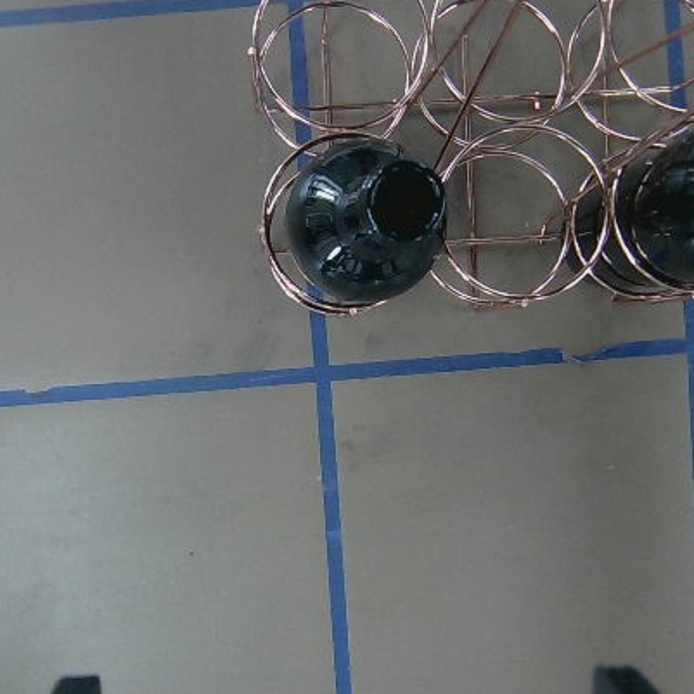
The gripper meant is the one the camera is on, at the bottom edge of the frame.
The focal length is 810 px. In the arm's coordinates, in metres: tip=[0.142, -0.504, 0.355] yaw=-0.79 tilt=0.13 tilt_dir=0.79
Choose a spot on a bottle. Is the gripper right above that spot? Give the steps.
Bottle: pixel (369, 206)
Spot straight below the gripper: (305, 490)
Gap right in the picture ≈ 0.019 m
Gap up in the picture ≈ 0.118 m
Picture right, in the arm's axes = (cos(yaw), sin(yaw)) = (cos(-0.79), sin(-0.79)) = (0.704, -0.710)
Picture up, in the arm's axes = (-sin(yaw), cos(yaw)) = (0.710, 0.704)
Move = gap right × picture right + gap up × picture up = 0.019 × (0.704, -0.710) + 0.118 × (0.710, 0.704) = (0.097, 0.070) m
Target = tip + move = (0.142, -0.504) + (0.097, 0.070) = (0.239, -0.434) m
Distance to move = √(0.097² + 0.070²) = 0.120 m
Lined up (within 0.02 m)? 0.120 ≥ 0.02, so no
